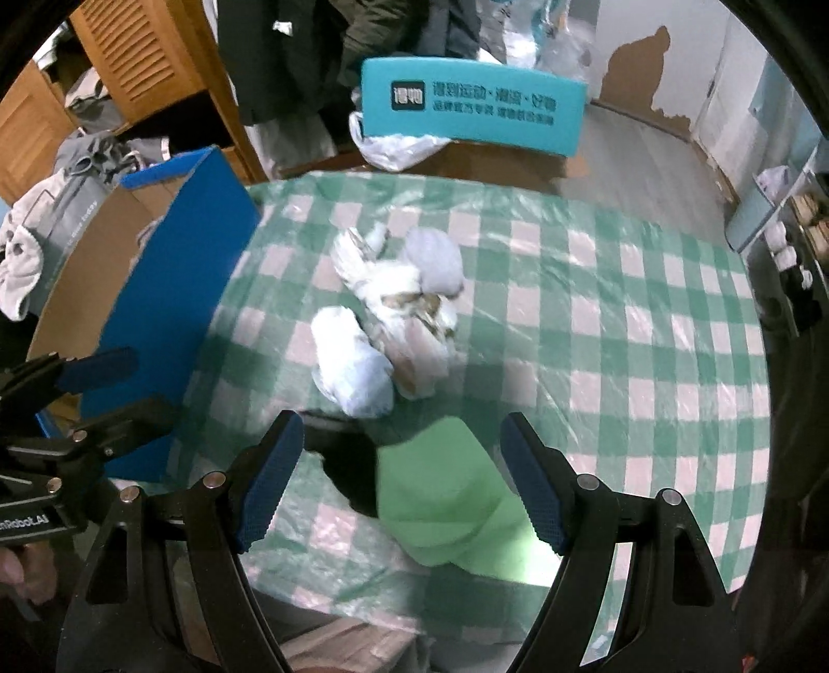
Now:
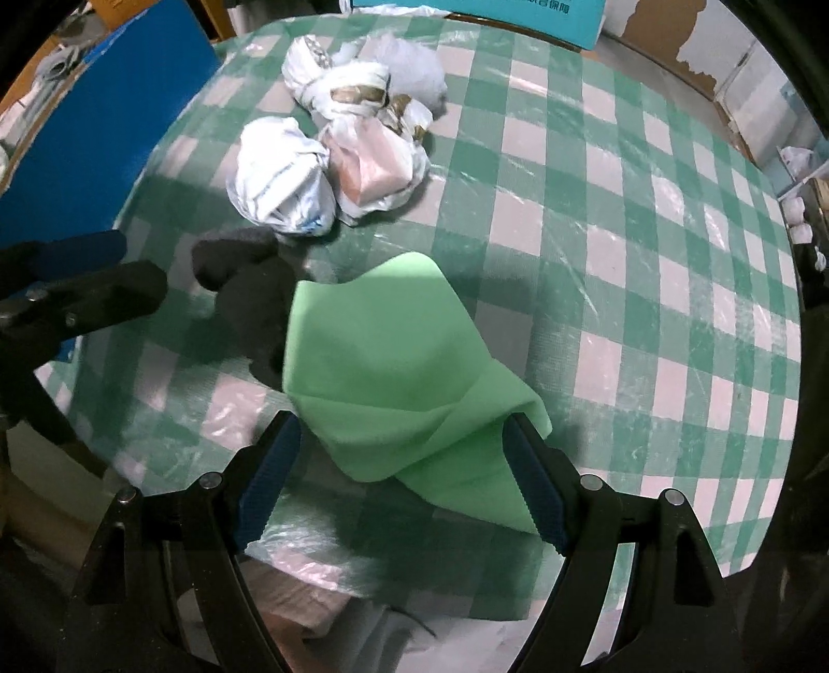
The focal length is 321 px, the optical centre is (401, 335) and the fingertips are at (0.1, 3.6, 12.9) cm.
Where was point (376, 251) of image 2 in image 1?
[424, 418]
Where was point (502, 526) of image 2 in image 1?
[522, 583]
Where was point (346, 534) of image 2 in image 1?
[417, 597]
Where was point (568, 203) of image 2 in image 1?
[556, 357]
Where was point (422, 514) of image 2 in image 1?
[465, 580]
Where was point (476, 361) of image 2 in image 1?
[498, 487]
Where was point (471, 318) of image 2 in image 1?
[491, 458]
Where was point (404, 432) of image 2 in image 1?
[455, 536]
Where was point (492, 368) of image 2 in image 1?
[509, 491]
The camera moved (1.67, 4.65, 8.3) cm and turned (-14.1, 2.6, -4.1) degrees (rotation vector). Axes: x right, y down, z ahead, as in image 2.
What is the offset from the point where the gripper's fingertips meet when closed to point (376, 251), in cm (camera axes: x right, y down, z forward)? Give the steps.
Same point in image 1: (424, 418)
Lens distortion: small
With the camera's turn undone = (424, 418) rotated by (14.1, -2.6, 4.1) degrees = (406, 338)
Parallax in y = 338 - 251 = 87 px
Pixels from centre = 338 - 335 = 3 px
Depth = (focal length * move down - pixels from centre * move ahead) / parallax = (321 * 4.65 - 3 * 8.3) / 87 = (1492.65 - 24.9) / 87 = 1467.75 / 87 = 16.9 cm
Right of the camera = (x - centre x) * depth / focal length = (376 - 401) * 16.9 / 321 = -1.3 cm
Down from the camera = (y - centre y) * depth / focal length = (251 - 335) * 16.9 / 321 = -4.4 cm
Offset = (right, down, depth) - fingertips = (-1.3, -4.4, 16.9) - (0.1, 3.6, 12.9) = (-1.4, -8.0, 4.0) cm
Between the fingers? no
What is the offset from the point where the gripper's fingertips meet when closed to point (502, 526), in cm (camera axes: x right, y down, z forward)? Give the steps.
Same point in image 1: (522, 583)
Lens distortion: too large to triangulate
Depth: about 12.1 cm
Right of the camera: about 4.6 cm
Down from the camera: about 8.7 cm
Offset = (right, down, depth) - fingertips = (4.6, 8.7, 12.1) - (0.1, 3.6, 12.9) = (4.5, 5.1, -0.8) cm
Between the fingers? no
